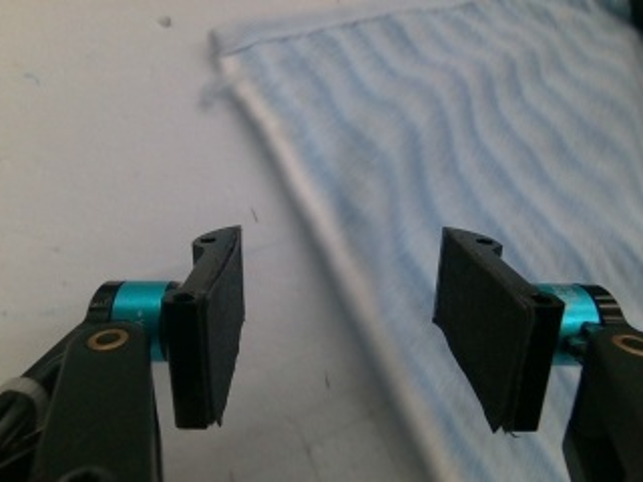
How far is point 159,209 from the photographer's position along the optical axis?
13.8 centimetres

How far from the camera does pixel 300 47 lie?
0.192 metres

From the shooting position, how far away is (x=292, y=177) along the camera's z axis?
15.5 cm

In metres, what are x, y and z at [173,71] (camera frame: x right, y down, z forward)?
(-0.058, -0.067, 0.169)

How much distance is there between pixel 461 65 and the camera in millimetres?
210

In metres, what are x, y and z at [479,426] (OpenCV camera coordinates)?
(0.044, 0.053, 0.125)

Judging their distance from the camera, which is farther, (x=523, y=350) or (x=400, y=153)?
(x=400, y=153)

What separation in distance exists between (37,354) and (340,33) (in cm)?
17.8

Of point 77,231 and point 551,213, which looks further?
point 551,213

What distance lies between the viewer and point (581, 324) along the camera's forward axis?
76 millimetres

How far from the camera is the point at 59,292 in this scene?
118 mm

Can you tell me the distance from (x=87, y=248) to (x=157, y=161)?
0.038 m

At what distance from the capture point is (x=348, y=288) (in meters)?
0.138

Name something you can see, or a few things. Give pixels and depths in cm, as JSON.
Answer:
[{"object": "towel", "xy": [525, 129], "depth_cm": 19.6}]

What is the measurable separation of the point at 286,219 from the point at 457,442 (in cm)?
8.3

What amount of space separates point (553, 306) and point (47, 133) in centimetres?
15.6

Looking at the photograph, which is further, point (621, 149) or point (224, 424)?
point (621, 149)

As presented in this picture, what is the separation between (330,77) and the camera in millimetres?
186
